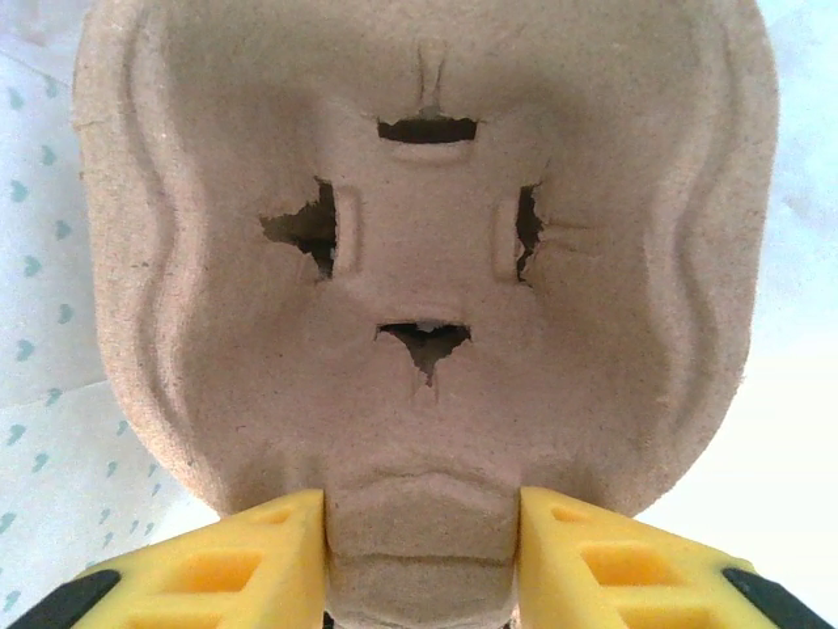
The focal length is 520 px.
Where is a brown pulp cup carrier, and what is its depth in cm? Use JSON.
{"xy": [419, 262], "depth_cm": 12.0}
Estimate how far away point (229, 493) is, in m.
0.09
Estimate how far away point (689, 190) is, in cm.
7.9
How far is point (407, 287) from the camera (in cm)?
11.9
